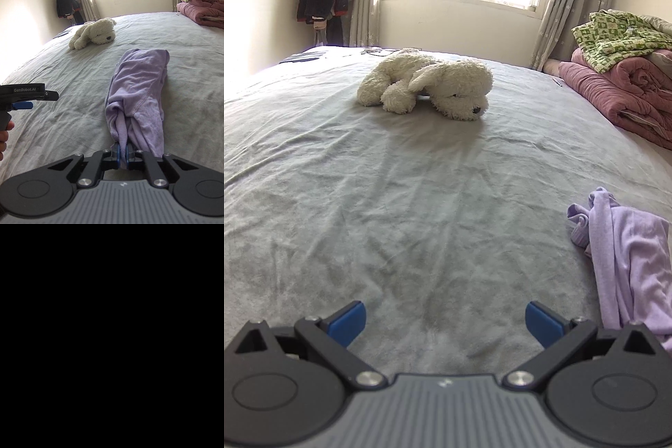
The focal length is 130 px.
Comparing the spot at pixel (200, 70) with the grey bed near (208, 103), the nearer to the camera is the grey bed near (208, 103).
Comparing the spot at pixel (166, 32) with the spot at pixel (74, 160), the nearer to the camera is the spot at pixel (74, 160).
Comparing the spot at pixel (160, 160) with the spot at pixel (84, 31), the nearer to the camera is the spot at pixel (160, 160).
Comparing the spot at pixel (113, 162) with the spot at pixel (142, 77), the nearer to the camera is the spot at pixel (113, 162).
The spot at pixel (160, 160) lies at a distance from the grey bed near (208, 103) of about 172 millimetres.
